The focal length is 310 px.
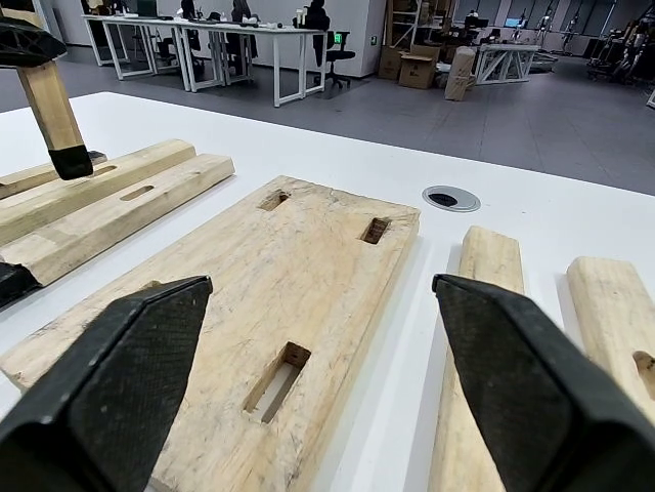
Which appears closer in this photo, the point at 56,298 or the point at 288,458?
the point at 288,458

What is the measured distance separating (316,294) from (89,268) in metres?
0.168

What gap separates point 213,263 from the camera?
0.191m

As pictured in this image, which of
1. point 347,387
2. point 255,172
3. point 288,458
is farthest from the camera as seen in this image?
point 255,172

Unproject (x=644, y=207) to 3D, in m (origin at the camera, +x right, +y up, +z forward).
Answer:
(0.351, 0.063, 0.337)

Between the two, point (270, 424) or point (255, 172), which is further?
point (255, 172)

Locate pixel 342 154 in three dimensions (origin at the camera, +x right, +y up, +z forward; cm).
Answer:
(2.4, 15.2, 42.7)

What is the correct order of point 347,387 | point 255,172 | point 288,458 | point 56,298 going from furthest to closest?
point 255,172 > point 56,298 > point 347,387 > point 288,458

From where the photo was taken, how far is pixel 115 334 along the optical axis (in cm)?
6.1

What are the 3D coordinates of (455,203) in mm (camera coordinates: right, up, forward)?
(138, 65, 328)

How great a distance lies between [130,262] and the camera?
225mm

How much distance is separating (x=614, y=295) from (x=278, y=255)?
214 millimetres

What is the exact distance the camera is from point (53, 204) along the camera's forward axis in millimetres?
248

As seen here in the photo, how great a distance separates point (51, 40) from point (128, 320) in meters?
0.280

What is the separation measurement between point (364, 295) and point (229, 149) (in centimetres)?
33.7

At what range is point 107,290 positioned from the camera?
168 millimetres

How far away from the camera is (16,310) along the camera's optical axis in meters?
0.185

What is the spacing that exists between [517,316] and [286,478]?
0.299ft

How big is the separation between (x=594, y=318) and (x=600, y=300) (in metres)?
0.016

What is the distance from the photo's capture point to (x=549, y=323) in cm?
6.2

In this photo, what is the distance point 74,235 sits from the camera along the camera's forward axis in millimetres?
214

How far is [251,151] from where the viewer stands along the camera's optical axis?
0.418 meters

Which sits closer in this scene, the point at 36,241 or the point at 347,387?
the point at 347,387
